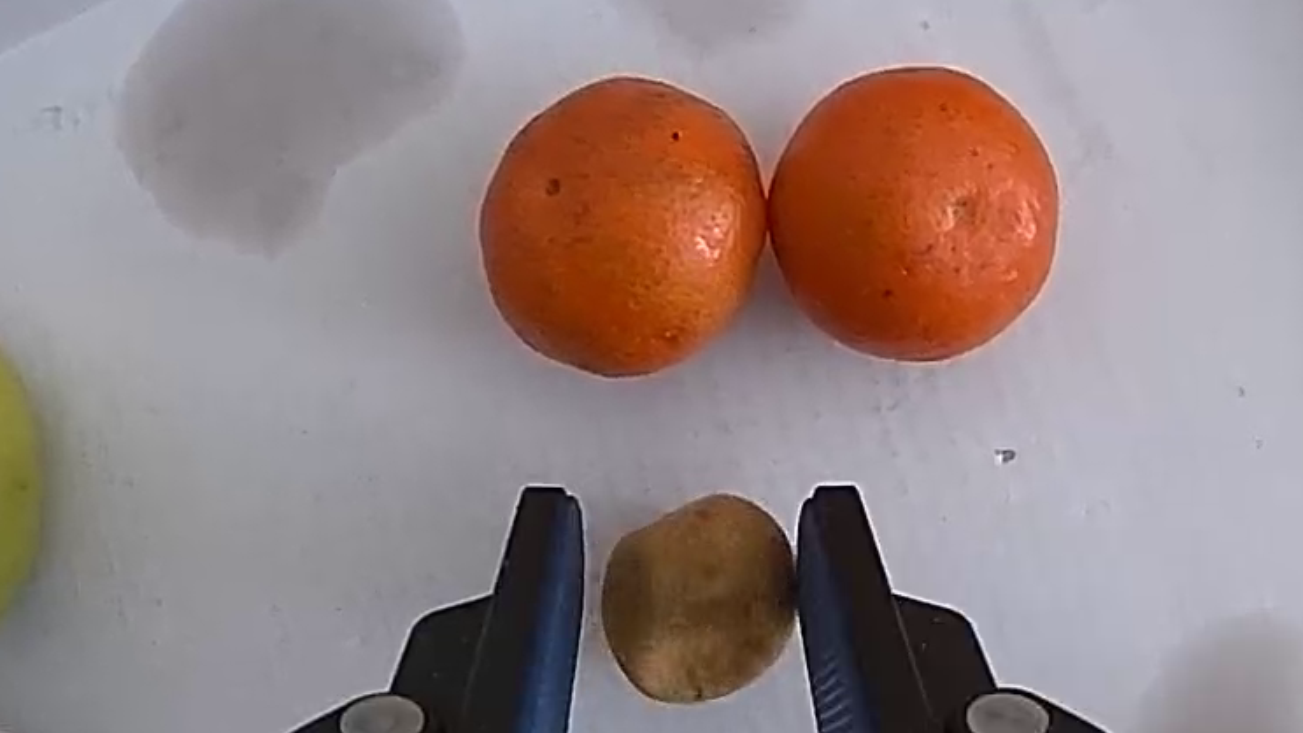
Input: How far should the jaws open to grab the orange fruit at <912, 190>?
(1) 1.3 inches (2) 0.2 inches (3) 0.6 inches (4) 0.3 inches
Output: (1) 1.3 inches
Input: The kiwi at <698, 586> — depth?
(1) 4.7 inches (2) 46.4 inches (3) 21.6 inches (4) 10.1 inches
Output: (1) 4.7 inches
Input: depth from camera for the orange fruit at <912, 190>
(1) 10.9 inches (2) 4.6 inches (3) 7.1 inches
Output: (2) 4.6 inches
